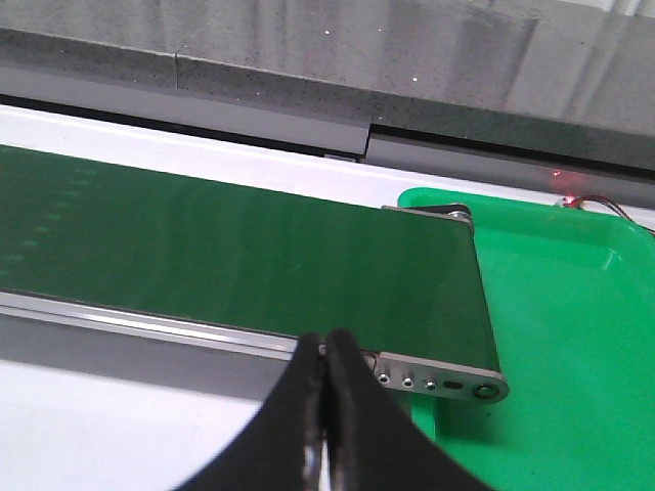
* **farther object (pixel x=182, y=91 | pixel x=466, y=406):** pixel x=182, y=91
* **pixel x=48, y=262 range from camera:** 32.6 centimeters
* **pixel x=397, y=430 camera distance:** 7.3 centimeters
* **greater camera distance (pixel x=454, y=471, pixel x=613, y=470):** pixel x=613, y=470
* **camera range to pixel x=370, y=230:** 39.8 centimeters
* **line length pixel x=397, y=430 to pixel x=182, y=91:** 55.9 centimeters
